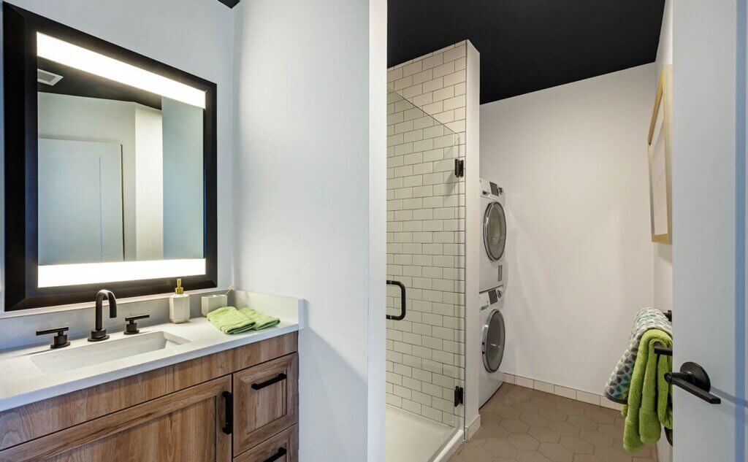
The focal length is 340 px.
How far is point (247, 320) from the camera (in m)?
1.475
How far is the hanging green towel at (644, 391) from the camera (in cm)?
109.0
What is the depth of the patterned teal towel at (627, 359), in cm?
122.9
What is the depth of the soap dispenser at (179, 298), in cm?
158.8
